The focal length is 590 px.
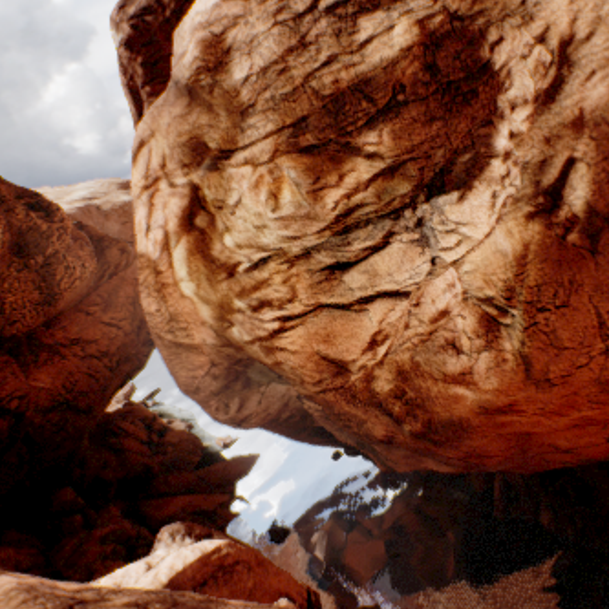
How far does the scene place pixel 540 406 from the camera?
53.8 feet

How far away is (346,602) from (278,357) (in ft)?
65.0

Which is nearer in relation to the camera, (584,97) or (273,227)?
(584,97)

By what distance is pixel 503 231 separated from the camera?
16170 millimetres

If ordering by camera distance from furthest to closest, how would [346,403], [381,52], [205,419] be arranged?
[205,419]
[346,403]
[381,52]

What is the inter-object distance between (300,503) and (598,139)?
3470 cm

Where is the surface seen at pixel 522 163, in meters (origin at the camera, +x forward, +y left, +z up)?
(16.72, -6.46, 4.16)

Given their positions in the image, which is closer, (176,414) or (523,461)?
(523,461)

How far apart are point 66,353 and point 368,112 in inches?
1110

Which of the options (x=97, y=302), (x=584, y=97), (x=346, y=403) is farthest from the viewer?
(x=97, y=302)

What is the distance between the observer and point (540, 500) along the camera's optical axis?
32.9m

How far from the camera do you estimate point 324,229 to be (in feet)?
63.6

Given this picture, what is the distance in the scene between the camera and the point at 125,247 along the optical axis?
41152 millimetres

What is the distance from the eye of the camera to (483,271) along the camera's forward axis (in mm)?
16217

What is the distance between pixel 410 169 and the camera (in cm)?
1849

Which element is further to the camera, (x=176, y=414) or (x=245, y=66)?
(x=176, y=414)

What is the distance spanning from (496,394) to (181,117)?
50.5ft

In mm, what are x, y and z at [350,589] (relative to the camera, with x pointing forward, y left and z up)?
(33736, -2757, -16386)

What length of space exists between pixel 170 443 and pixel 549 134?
4566 cm

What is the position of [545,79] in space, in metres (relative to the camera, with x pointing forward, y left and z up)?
(16.06, -6.91, 6.42)

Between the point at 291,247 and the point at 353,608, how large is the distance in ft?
74.8

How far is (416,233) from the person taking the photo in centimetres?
1783

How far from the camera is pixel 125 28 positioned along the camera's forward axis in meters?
42.8
